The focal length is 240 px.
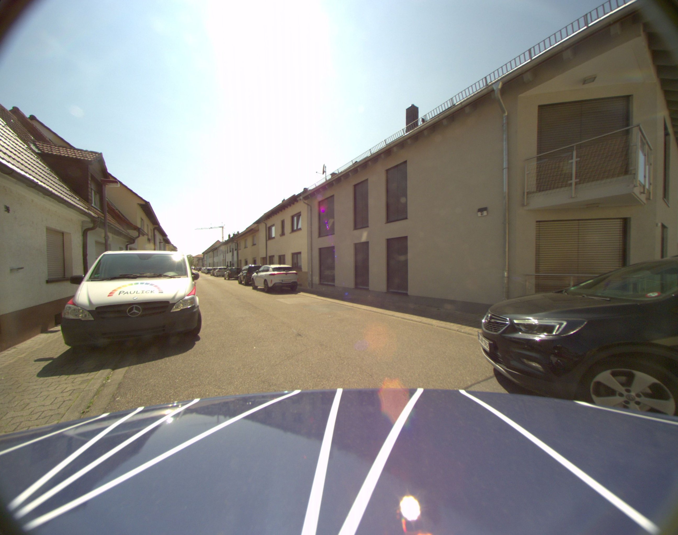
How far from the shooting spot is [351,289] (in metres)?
11.9

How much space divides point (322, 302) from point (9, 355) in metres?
8.09

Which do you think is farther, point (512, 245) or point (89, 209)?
point (89, 209)

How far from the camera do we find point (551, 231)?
5.91 m

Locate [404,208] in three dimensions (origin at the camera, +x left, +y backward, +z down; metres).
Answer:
(-2.45, -9.09, -2.34)

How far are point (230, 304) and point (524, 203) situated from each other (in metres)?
10.5

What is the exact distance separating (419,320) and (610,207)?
4.76m

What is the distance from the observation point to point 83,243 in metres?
7.67

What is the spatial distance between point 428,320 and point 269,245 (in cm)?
1951

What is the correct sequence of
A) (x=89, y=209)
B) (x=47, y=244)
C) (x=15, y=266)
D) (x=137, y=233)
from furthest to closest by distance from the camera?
1. (x=137, y=233)
2. (x=89, y=209)
3. (x=47, y=244)
4. (x=15, y=266)

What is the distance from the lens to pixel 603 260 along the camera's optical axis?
576 centimetres

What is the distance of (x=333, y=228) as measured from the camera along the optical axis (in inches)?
527

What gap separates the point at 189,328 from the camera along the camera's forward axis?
15.3ft

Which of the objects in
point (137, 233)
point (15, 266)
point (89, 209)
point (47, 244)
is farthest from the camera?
point (137, 233)

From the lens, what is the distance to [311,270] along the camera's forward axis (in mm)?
15405

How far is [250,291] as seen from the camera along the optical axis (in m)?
15.1

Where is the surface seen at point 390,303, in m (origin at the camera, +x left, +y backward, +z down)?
(-2.04, -9.71, 1.38)

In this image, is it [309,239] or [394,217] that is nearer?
[394,217]

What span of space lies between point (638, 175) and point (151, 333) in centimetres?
926

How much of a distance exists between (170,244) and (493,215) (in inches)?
1893

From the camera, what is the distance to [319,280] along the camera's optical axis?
48.7 ft

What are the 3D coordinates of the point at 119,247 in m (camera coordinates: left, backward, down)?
(11.35, -12.25, -1.15)
